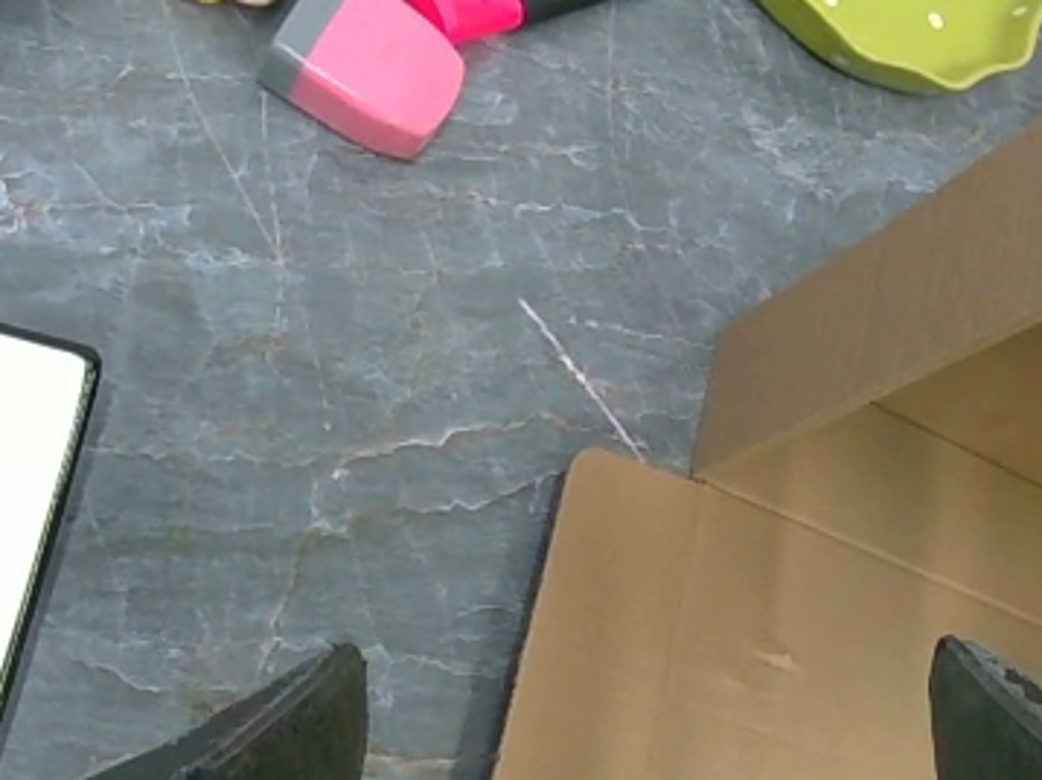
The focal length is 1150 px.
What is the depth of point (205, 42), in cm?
33.6
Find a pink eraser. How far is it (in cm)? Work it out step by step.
Location: (356, 59)
Opposite edges: (327, 126), (407, 4)
Apparent size = √((407 - 327)² + (126 - 4)²) = 146 px
Real size ≈ 4.5 cm
Depth = focal length · real size / apparent size = 1150 · 4.5 / 146 = 35.4 cm
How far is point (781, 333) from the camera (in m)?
0.36
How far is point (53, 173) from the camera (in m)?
0.31
